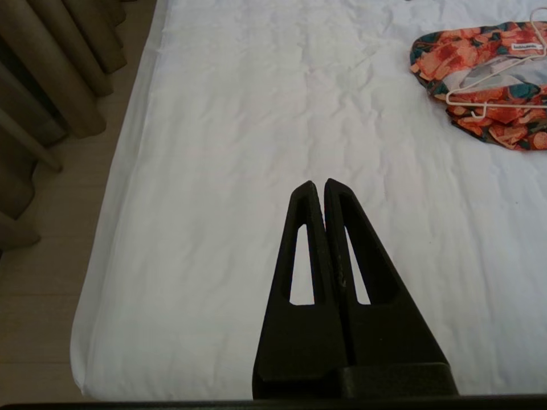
Is the distance from the camera to the spot at (28, 103) smaller than the distance from the camera to the spot at (205, 316)?
A: No B: Yes
A: No

Between the spot at (347, 74) and the spot at (60, 165), which is at greater depth?
A: the spot at (347, 74) B: the spot at (60, 165)
B: the spot at (60, 165)

Length of the straight line joining the spot at (347, 74) and the spot at (28, 103)?
A: 786 millimetres B: 1241 millimetres
B: 1241 millimetres

Looking at this photo, is the spot at (482, 229) or the spot at (133, 386) farther from where the picture was taken?
A: the spot at (133, 386) B: the spot at (482, 229)
B: the spot at (482, 229)

